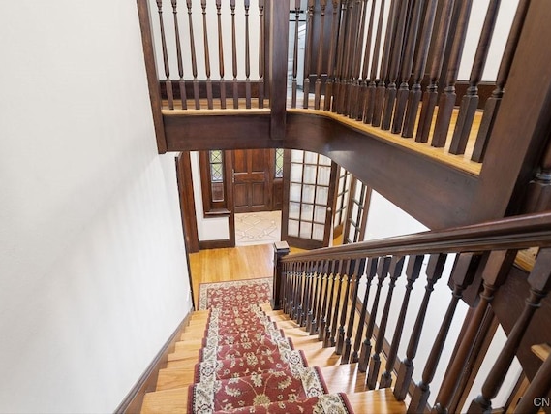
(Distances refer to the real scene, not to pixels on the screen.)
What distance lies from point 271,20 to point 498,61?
1.66 m

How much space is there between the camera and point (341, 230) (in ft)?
17.6

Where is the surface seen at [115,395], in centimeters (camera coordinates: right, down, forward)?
(-79, 92, 136)

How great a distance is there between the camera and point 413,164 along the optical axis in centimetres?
126

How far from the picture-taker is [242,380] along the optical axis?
1.68m

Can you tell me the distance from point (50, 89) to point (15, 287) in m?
0.63

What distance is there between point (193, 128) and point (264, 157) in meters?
3.89

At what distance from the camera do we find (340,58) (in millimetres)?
1904

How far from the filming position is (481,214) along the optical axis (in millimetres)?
920

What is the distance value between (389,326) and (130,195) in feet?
9.73

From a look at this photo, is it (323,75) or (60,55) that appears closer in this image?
(60,55)

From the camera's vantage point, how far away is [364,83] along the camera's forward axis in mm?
1622

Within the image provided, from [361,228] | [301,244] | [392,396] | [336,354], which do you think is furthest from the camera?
[301,244]

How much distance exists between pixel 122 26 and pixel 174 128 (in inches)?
32.0

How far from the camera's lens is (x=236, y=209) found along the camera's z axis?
6.51 m

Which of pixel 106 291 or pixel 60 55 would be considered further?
pixel 106 291

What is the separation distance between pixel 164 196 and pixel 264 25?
155cm

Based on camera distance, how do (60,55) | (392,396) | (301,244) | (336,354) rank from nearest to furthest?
1. (60,55)
2. (392,396)
3. (336,354)
4. (301,244)

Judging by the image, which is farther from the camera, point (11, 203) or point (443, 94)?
point (443, 94)

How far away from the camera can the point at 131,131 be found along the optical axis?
1.68 m

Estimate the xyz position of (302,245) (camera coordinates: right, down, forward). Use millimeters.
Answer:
(482, 705, 5231)

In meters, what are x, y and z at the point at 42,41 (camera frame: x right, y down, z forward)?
(-0.74, -0.53, 0.87)

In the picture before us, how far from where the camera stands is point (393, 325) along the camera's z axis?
10.3 ft
